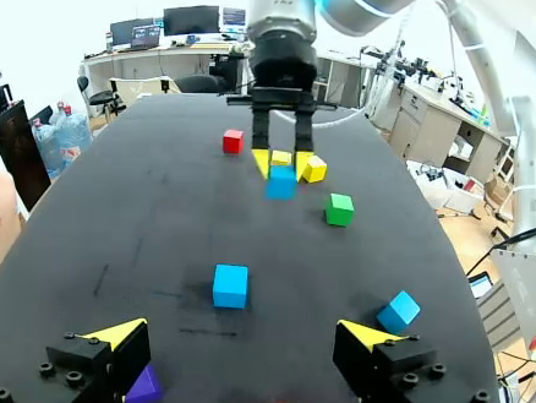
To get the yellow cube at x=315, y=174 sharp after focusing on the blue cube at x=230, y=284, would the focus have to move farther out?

yes

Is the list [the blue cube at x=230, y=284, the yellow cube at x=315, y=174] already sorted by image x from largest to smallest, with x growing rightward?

no

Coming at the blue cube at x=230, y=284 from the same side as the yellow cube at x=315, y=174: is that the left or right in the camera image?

right

